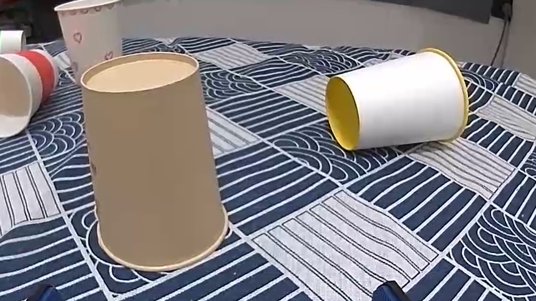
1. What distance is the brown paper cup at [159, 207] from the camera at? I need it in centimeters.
16.1 centimetres
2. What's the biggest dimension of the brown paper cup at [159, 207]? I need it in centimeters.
10.0 centimetres
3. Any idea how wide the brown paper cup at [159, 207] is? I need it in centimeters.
5.4 centimetres
